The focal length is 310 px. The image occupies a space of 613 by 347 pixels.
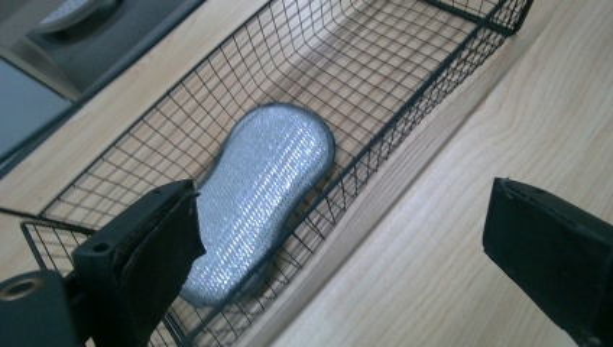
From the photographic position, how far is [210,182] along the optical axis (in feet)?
0.85

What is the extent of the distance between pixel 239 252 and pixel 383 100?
6.86 inches

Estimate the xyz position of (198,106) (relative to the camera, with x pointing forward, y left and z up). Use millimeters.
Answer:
(321, 111, 69)

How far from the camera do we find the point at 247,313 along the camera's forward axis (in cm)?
22.7

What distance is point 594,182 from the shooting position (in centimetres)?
20.9

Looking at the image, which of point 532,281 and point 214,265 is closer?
point 532,281

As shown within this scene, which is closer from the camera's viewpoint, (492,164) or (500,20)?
(492,164)

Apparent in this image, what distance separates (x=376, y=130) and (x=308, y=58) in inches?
4.28

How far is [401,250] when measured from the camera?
0.22m

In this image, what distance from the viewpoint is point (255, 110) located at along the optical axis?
27.8 cm

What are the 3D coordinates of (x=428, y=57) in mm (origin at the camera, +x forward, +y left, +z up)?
(283, -110, 106)

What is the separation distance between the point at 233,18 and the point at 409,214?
300 millimetres

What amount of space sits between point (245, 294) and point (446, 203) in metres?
0.16

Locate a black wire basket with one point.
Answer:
(404, 114)

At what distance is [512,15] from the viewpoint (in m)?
0.26

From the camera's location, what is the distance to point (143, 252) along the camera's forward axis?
0.07 meters

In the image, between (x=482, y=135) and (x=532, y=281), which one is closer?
(x=532, y=281)

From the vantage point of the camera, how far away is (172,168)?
0.30m
